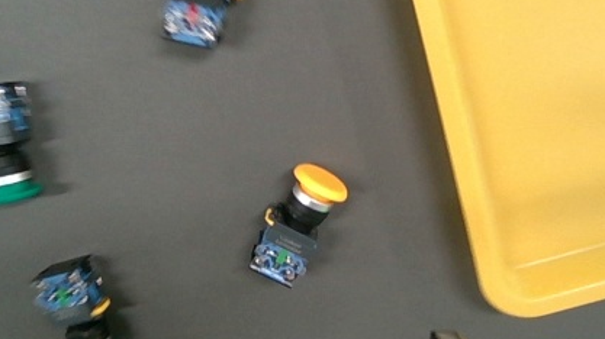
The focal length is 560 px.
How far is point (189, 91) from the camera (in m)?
0.377
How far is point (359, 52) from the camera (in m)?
0.370
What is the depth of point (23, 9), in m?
0.363
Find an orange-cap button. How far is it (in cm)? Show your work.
Location: (321, 184)
Endpoints: (295, 167), (344, 200)
Size in the image = √((344 - 295)² + (200 - 167)²) = 59 px
Real size ≈ 3.9 cm
Depth = focal length · real size / size in the image = 560 · 3.9 / 59 = 37.0 cm
